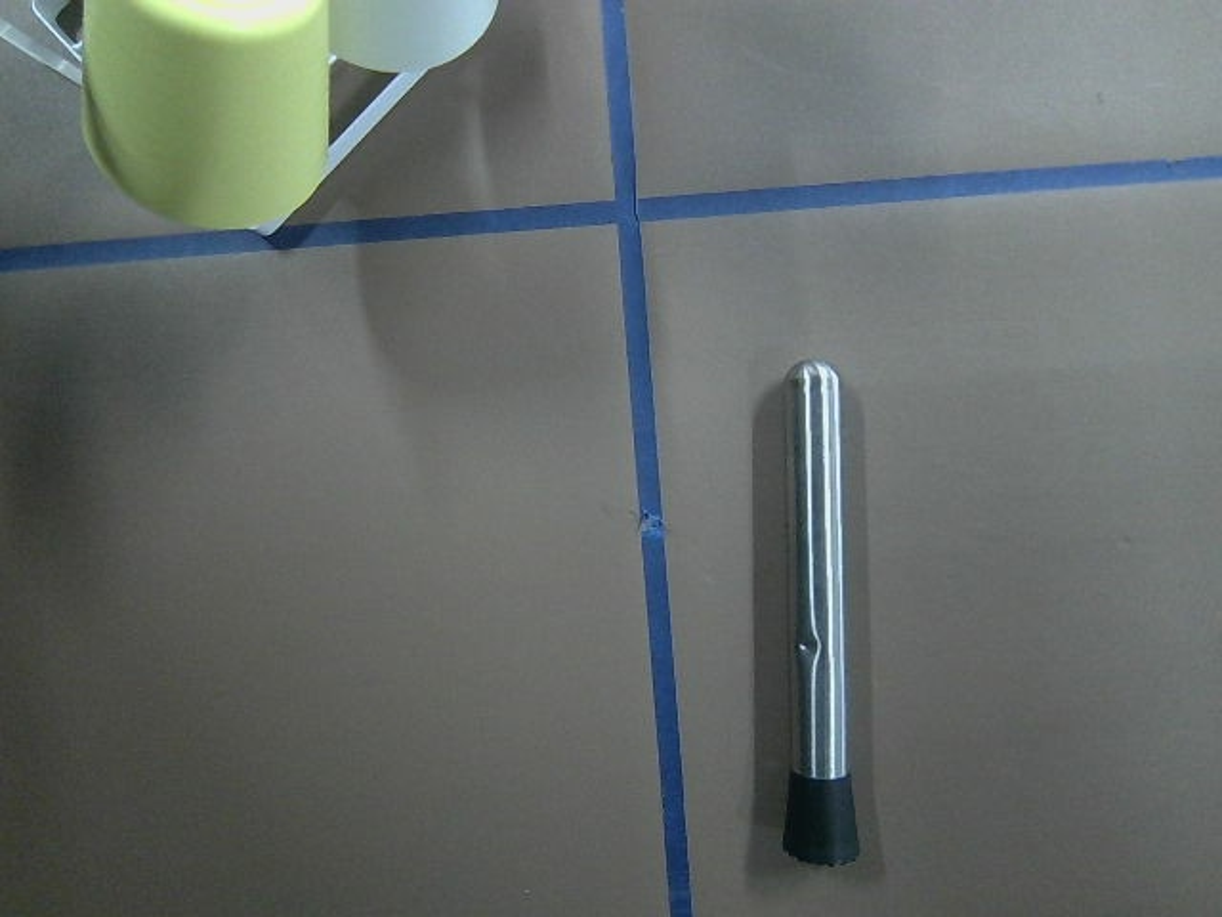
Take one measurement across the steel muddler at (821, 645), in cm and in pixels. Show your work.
Actual size ≈ 21.0 cm
Endpoints: (821, 363), (821, 864)
Size in the image = 864 − 363 = 501 px
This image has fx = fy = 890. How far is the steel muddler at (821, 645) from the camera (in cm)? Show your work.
Depth = focal length × actual size ÷ size in the image = 890 × 21.0 ÷ 501 = 37.3 cm
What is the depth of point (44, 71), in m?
0.37
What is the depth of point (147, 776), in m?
0.39
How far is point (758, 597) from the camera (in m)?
0.39
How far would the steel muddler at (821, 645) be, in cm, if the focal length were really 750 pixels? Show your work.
Depth = focal length × actual size ÷ size in the image = 750 × 21.0 ÷ 501 = 31.4 cm
